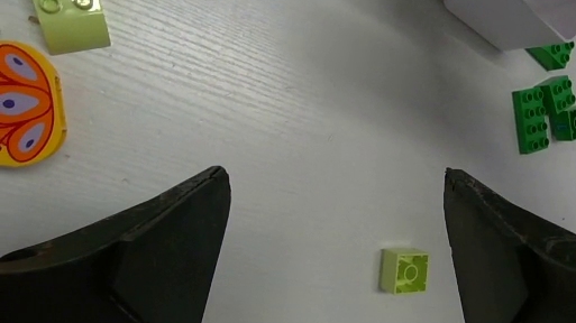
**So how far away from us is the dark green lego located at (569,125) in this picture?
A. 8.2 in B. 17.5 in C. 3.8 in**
B

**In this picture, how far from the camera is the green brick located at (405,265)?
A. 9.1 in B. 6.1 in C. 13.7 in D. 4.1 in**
C

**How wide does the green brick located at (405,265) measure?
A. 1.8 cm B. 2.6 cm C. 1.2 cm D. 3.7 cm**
D

